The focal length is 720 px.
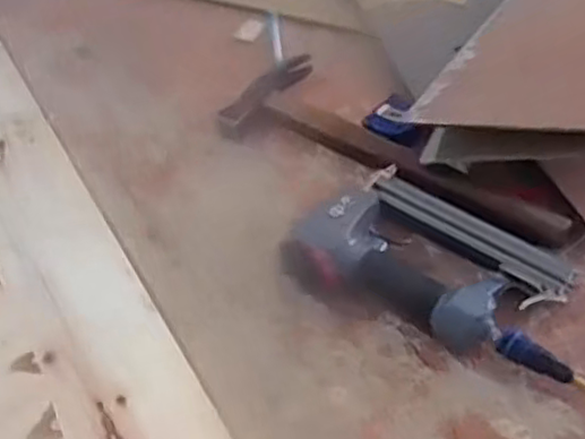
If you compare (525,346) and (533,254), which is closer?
(525,346)

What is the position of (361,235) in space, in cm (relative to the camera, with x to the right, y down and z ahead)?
(6.6, 1.6, 69.4)

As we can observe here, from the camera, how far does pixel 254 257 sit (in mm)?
731

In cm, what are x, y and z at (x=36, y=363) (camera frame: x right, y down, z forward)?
(-23.0, 13.0, 64.7)

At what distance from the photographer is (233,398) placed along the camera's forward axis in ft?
2.08

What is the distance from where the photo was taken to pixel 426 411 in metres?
0.60

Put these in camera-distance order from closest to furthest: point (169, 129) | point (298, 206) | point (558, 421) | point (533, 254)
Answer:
point (558, 421) → point (533, 254) → point (298, 206) → point (169, 129)

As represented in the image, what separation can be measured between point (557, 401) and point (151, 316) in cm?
36.0

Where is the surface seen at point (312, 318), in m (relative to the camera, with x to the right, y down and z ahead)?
(0.019, 0.093, 0.678)

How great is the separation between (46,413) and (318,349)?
0.794 ft

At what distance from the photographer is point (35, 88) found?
0.91 meters

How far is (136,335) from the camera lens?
65.6 cm

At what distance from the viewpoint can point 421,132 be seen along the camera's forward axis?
77.8cm

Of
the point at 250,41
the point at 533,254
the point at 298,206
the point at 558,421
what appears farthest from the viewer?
the point at 250,41

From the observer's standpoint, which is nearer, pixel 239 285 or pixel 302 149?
pixel 239 285

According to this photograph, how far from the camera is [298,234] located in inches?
25.88

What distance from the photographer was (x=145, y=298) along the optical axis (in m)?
0.68

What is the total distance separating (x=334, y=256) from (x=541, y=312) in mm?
195

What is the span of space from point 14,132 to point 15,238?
0.544 ft

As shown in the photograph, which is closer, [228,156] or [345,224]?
[345,224]

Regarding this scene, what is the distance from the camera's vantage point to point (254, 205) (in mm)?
773

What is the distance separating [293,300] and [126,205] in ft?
0.74

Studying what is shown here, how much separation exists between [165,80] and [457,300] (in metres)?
0.47
